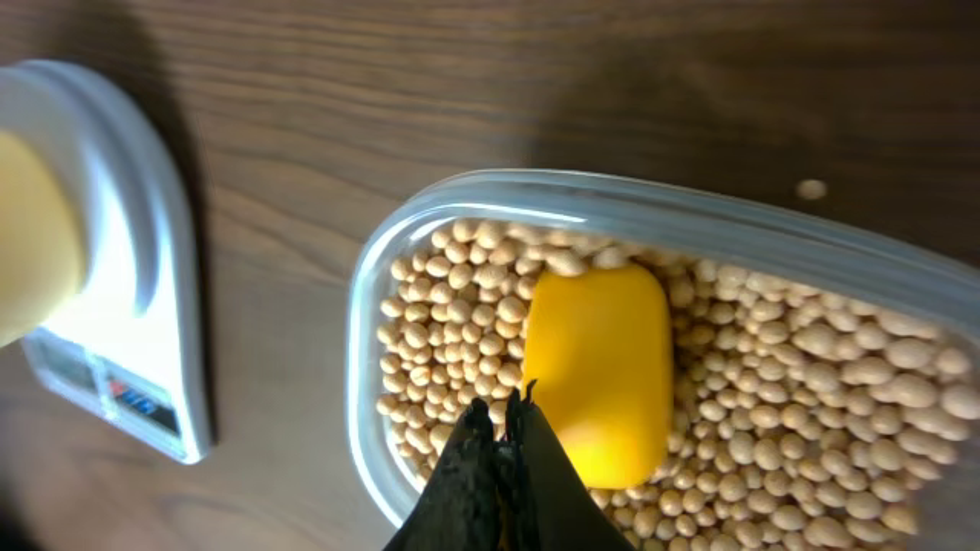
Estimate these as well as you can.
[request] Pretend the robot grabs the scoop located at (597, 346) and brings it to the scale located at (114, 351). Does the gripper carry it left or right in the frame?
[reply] left
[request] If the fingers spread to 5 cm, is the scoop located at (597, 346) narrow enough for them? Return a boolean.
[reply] true
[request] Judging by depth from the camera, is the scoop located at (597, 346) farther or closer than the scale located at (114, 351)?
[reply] closer
